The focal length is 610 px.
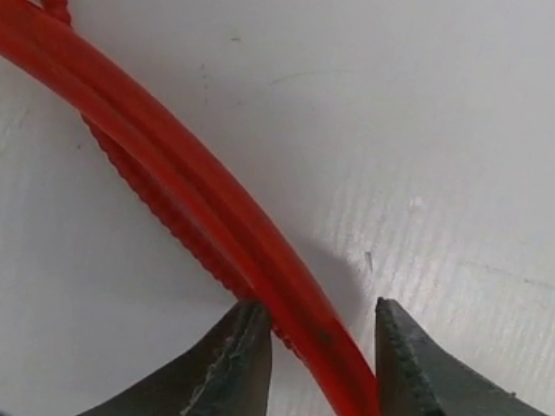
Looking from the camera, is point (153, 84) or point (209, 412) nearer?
point (209, 412)

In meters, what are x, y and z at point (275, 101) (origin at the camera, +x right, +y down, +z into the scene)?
(0.000, -0.026, 0.151)

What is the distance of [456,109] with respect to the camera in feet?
0.515

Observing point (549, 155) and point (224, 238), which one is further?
point (549, 155)

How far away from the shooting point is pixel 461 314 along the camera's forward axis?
0.163m

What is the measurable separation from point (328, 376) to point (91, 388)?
59 millimetres

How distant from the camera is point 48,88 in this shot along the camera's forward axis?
143 mm

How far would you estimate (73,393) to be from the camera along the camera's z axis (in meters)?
0.151

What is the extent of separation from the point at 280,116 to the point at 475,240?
62mm

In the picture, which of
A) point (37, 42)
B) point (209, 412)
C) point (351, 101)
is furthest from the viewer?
point (351, 101)

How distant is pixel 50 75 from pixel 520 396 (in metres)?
0.149

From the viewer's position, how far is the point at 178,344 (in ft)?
0.503

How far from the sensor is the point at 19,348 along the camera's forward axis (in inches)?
5.84

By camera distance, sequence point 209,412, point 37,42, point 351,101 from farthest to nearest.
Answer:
point 351,101
point 37,42
point 209,412

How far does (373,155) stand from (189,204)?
1.93 inches

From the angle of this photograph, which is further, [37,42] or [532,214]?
[532,214]

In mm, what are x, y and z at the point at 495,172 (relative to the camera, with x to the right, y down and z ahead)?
(59, -10, 160)

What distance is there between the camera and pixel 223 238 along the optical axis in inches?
5.50

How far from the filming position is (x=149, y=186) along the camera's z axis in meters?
0.146

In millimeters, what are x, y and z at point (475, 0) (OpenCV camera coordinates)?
(51, -53, 155)

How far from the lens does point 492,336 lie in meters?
0.165

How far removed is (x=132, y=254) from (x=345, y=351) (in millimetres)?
57

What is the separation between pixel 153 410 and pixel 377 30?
110 millimetres
